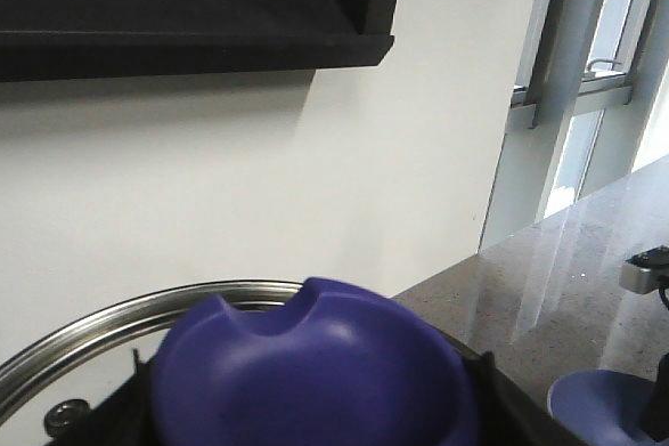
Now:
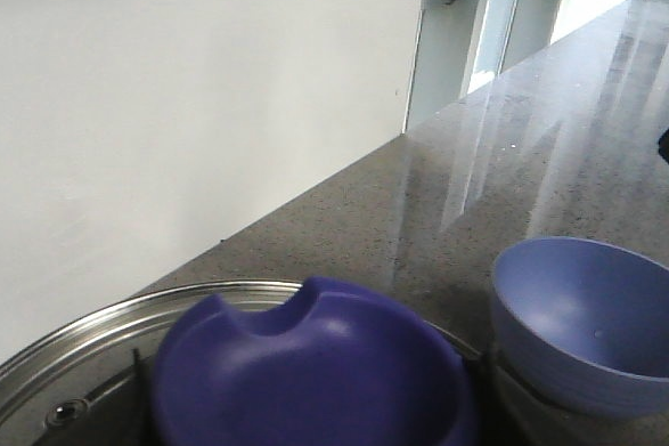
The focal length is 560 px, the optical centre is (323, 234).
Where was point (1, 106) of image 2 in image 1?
[176, 229]
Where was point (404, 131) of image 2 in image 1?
[477, 251]
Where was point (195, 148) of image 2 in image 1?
[301, 261]
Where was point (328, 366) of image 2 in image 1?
moved
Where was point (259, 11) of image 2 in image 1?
[363, 158]
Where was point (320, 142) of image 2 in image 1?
[402, 258]
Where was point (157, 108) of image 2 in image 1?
[278, 230]
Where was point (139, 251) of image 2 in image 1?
hidden
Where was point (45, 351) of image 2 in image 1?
moved
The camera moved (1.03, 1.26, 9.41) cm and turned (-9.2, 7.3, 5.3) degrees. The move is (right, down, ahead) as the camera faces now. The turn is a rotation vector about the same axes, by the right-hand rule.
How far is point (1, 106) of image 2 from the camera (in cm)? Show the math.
Same point in image 1: (176, 229)
Lens distortion: small
Corrected for the turn = (176, 229) rotated by (9.2, -7.3, -5.3) degrees = (90, 154)
Disparity in x = 90 - 1 = 89 px
Pixels from centre = 90 - 323 = -233 px
Depth = (focal length × move right - pixels from centre × move ahead) / disparity = (560 × 1.03 - (-233) × 9.41) / 89 = (576.8 - (-2192.53)) / 89 = 2769.33 / 89 = 31.1 cm
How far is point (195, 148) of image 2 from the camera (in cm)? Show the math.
Same point in image 1: (301, 261)
Lens distortion: small
Corrected for the turn = (301, 261) rotated by (9.2, -7.3, -5.3) degrees = (227, 176)
Disparity in x = 227 - 195 = 32 px
Pixels from centre = 227 - 323 = -96 px
Depth = (focal length × move right - pixels from centre × move ahead) / disparity = (560 × 1.03 - (-96) × 9.41) / 32 = (576.8 - (-903.36)) / 32 = 1480.16 / 32 = 46.3 cm
